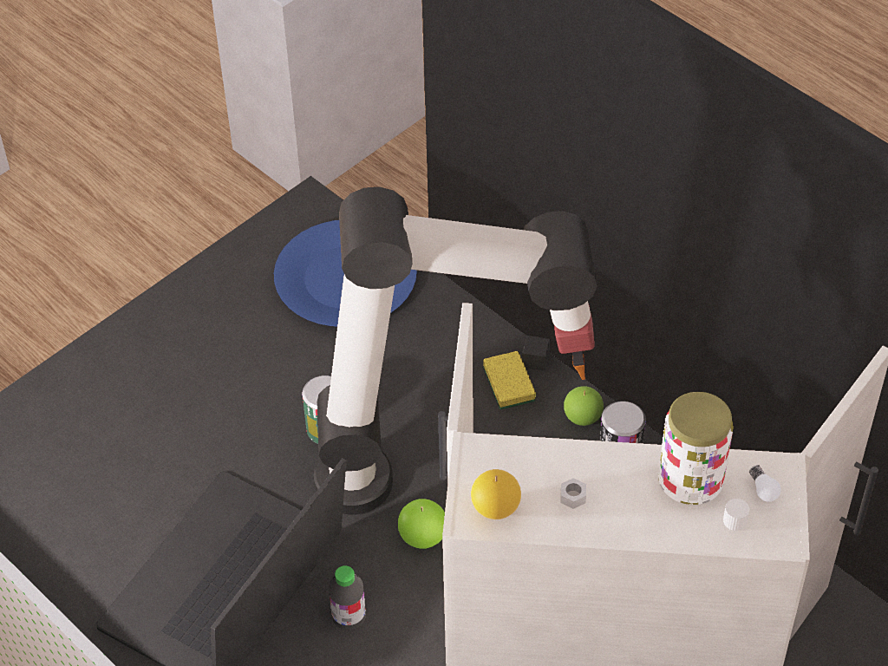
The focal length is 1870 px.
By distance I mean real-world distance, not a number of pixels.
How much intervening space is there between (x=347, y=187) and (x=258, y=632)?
1.761 metres

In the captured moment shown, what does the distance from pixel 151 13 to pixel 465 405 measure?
103.25 inches

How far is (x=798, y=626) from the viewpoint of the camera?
2.975m

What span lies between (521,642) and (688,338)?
118.7 centimetres

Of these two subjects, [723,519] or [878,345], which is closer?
[723,519]

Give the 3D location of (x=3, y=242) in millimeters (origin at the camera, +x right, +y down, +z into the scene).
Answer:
(-1041, -214, 4416)

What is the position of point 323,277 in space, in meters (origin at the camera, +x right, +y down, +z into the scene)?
(-0.223, -0.102, 3.474)

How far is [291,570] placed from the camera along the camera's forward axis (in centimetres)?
295.8

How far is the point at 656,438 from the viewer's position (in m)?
3.233

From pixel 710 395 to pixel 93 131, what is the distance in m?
2.671

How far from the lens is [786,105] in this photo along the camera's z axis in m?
3.013

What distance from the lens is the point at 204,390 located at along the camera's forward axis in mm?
3314

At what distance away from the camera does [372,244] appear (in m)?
2.641

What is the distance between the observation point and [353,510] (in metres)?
3.126

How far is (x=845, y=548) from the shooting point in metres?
3.628

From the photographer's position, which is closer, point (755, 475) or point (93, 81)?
point (755, 475)
